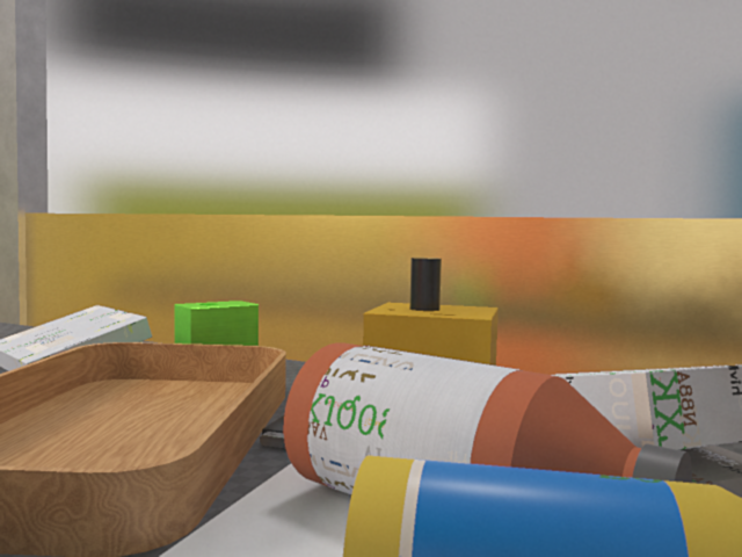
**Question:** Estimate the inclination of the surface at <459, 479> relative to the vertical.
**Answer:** Approximately 76°

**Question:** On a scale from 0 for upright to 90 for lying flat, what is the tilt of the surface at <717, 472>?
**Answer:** Approximately 90°

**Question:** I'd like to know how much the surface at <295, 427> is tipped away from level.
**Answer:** Approximately 89°

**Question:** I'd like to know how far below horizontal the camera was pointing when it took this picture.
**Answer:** Approximately 4°

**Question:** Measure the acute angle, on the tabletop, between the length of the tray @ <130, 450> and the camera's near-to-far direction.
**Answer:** Approximately 2°

